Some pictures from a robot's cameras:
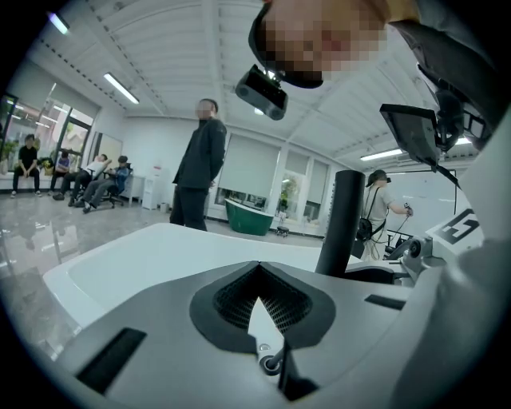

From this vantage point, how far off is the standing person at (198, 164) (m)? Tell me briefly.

It's roughly 0.94 meters from the lens.

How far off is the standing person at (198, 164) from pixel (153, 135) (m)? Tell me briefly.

About 3.49 meters, straight-line.

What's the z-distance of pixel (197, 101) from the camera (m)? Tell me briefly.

Around 2.24 meters.

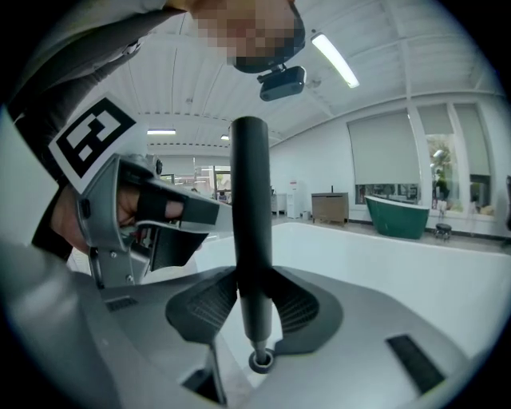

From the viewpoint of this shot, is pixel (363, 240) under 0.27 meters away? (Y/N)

N

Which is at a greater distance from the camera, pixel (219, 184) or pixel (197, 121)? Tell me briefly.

Pixel (219, 184) is deeper.

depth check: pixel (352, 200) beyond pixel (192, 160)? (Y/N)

N

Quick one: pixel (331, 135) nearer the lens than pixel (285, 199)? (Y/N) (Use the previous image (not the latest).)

Y

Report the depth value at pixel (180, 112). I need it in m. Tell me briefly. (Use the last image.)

Its depth is about 2.10 meters.

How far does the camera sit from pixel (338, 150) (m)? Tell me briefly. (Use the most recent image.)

The depth is 2.60 meters.

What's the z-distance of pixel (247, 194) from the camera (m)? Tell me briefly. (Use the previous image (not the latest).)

3.45 meters from the camera.

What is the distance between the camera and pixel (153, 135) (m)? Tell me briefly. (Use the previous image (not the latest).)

About 2.61 meters.

